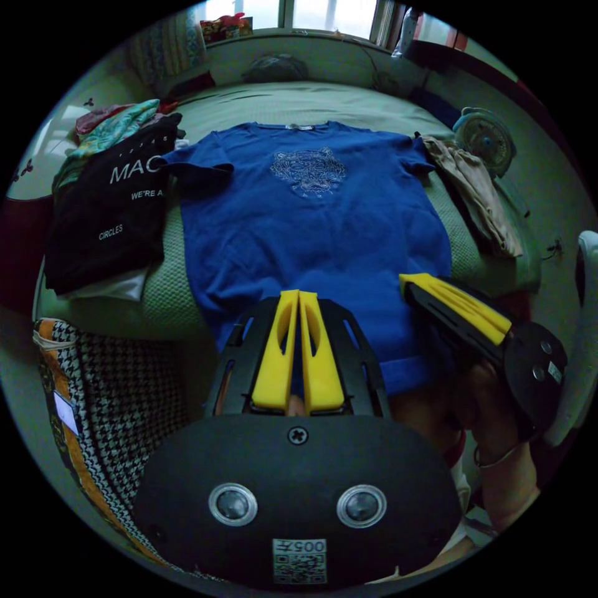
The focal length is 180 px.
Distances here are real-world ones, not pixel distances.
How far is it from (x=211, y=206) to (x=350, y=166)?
0.27 m

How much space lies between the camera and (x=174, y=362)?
57.0 cm

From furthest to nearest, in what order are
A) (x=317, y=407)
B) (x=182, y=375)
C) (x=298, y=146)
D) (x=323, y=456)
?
(x=182, y=375), (x=298, y=146), (x=317, y=407), (x=323, y=456)

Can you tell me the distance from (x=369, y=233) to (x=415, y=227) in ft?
0.31

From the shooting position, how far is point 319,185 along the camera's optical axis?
257 millimetres

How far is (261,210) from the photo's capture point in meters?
0.24

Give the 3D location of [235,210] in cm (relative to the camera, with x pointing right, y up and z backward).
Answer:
(-10.4, 14.7, -24.3)

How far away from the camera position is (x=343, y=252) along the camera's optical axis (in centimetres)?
23.9

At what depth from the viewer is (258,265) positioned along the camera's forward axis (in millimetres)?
235

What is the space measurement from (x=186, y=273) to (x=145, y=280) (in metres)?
0.09

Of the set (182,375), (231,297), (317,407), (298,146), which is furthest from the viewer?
(182,375)

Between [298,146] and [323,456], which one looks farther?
[298,146]

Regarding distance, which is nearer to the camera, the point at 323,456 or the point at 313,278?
the point at 323,456

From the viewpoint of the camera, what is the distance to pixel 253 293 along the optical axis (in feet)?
0.74

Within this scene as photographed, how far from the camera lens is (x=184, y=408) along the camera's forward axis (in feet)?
1.80

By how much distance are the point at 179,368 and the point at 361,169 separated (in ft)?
2.89

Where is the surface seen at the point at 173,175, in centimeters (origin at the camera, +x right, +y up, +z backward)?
(-23.9, 23.9, -21.9)

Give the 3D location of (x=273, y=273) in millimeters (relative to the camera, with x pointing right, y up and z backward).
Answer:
(-38, 41, -234)

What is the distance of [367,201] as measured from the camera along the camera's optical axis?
0.841 ft

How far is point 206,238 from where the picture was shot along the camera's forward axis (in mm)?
234

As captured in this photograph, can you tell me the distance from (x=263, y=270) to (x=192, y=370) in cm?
61.7

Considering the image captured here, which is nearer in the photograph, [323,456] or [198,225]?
[323,456]

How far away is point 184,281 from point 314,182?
266 mm
